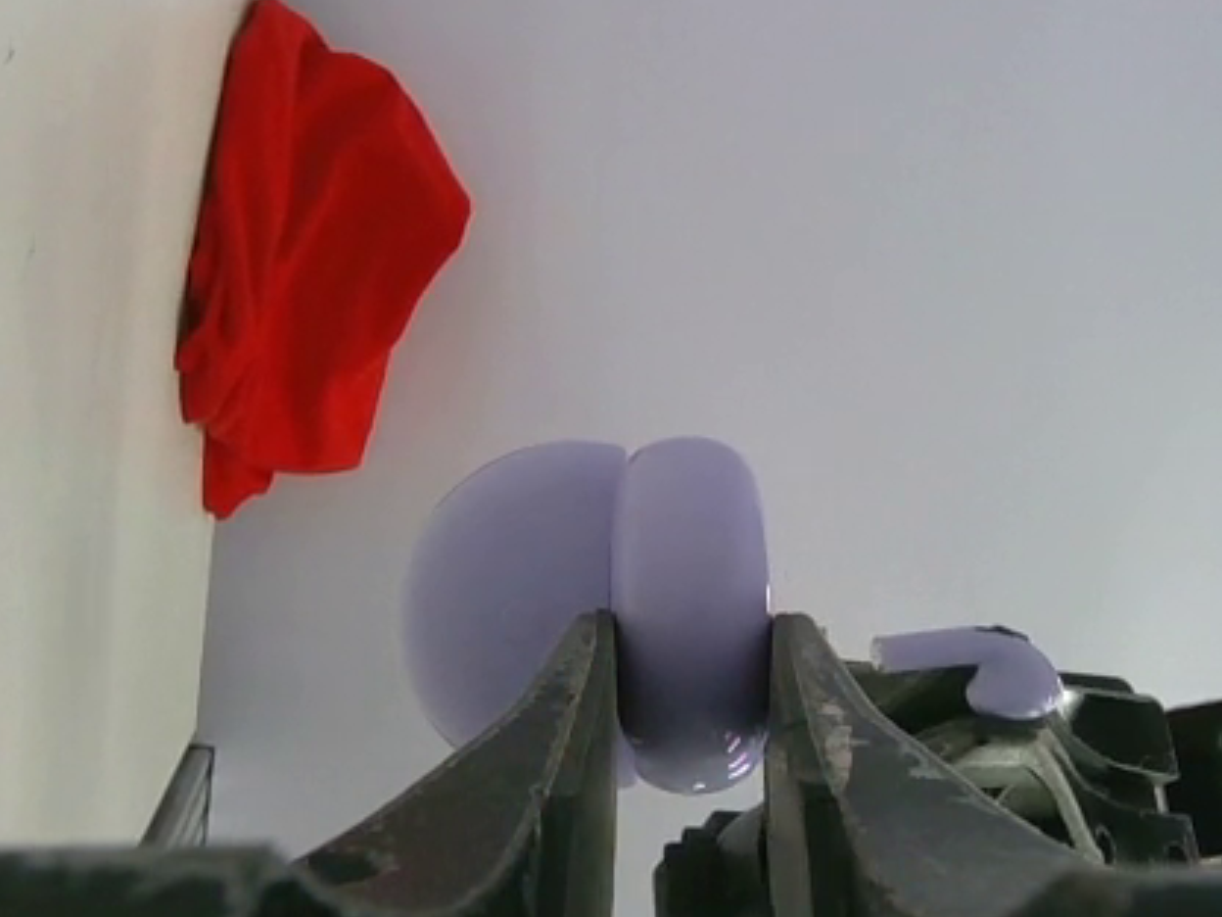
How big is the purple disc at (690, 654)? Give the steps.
Physical size ≈ 4.5 cm
Edges: (690, 439), (690, 792)
Size in pixels = 792 - 439 = 353 px
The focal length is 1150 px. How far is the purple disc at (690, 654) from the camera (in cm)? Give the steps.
Distance from the camera = focal length · physical size / size in pixels = 1150 · 4.5 / 353 = 14.7 cm
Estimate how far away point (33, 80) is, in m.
0.308
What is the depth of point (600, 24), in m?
0.749
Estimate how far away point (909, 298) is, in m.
0.844
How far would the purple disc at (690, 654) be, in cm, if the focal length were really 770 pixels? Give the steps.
Distance from the camera = focal length · physical size / size in pixels = 770 · 4.5 / 353 = 9.8 cm
